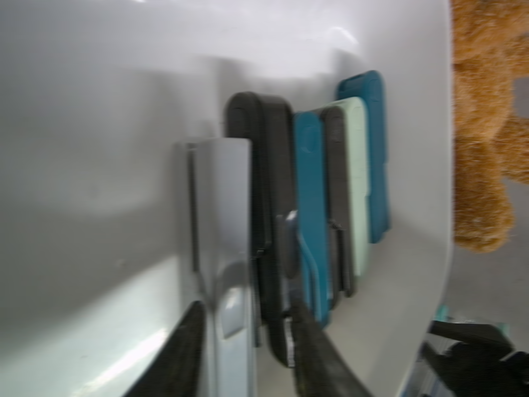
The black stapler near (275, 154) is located 6.8 centimeters from the end effector's fingertips.
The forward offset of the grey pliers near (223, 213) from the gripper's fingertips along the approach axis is 1.2 centimeters.
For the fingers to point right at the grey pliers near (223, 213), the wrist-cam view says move up.
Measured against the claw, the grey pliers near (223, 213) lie left.
